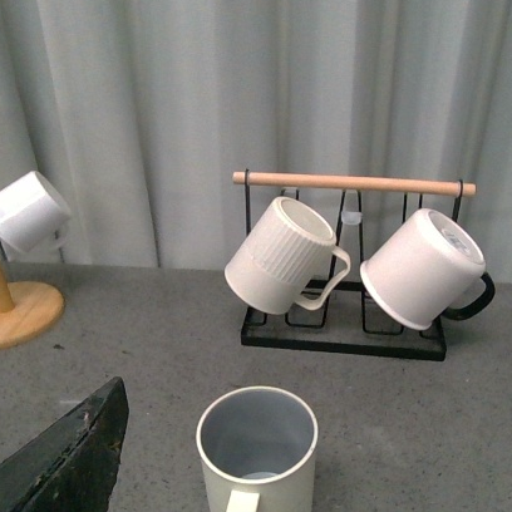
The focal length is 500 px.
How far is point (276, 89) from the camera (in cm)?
60.0
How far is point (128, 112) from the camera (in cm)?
60.0
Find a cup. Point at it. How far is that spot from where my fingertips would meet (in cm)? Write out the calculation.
Where the fingertips would meet: pixel (321, 390), depth ≈ 10.0 cm
Cup: pixel (257, 468), depth ≈ 41.3 cm
Ahead = object depth - fingertip depth = 41.3 - 10.0 = 31.3 cm
Right of the fingertips ≈ -2.8 cm
Down from the fingertips ≈ 13.5 cm
Straight-line distance = sqrt(ahead^2 + right^2 + down^2) = sqrt(31.3^2 + (-2.8)^2 + 13.5^2) = 34.2 cm
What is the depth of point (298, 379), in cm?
51.5
